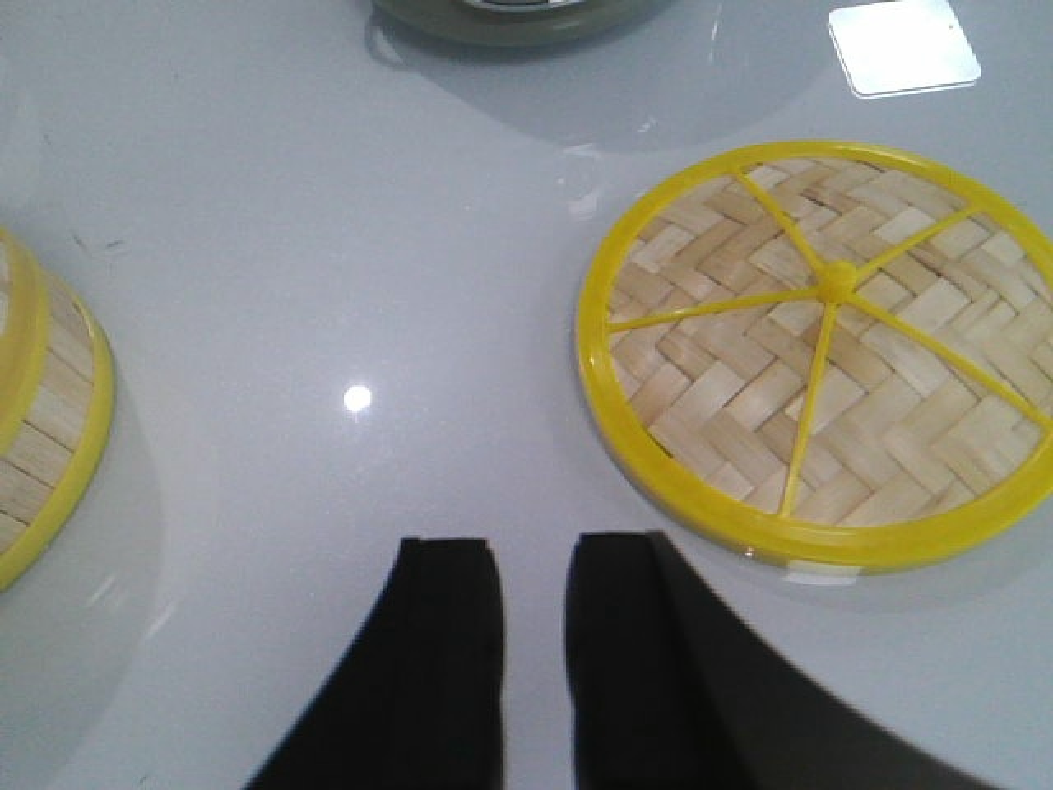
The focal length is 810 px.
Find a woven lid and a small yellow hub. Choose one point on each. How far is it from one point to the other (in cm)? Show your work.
Woven lid: at (816, 320), depth ≈ 34.2 cm
Small yellow hub: at (839, 278), depth ≈ 33.9 cm
Offset in the image plane ≈ 1.9 cm
Depth offset = 34.2 - 33.9 = 0.3 cm
Total distance = √(offset in the image plane² + depth offset²) = √(1.9² + 0.3²) = 1.9 cm
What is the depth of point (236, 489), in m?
0.375
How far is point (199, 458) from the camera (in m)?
0.385
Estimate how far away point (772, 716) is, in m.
0.076
